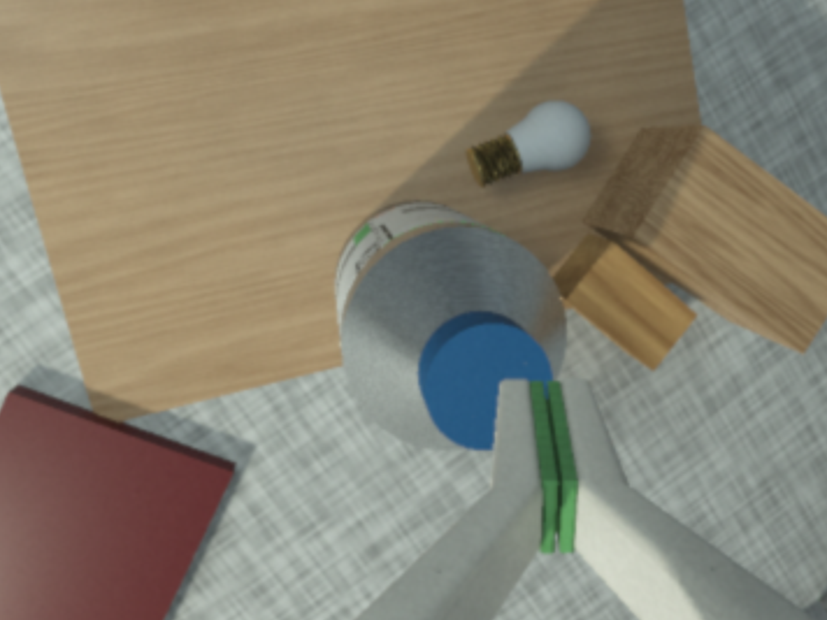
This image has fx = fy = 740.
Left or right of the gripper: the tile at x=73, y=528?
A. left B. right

A

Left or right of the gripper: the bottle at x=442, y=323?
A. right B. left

B

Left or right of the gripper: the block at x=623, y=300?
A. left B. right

B

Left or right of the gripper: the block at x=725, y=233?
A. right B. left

A

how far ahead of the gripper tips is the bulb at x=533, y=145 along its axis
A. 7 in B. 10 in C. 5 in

A

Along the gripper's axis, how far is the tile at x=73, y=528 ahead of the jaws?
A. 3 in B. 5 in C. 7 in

B

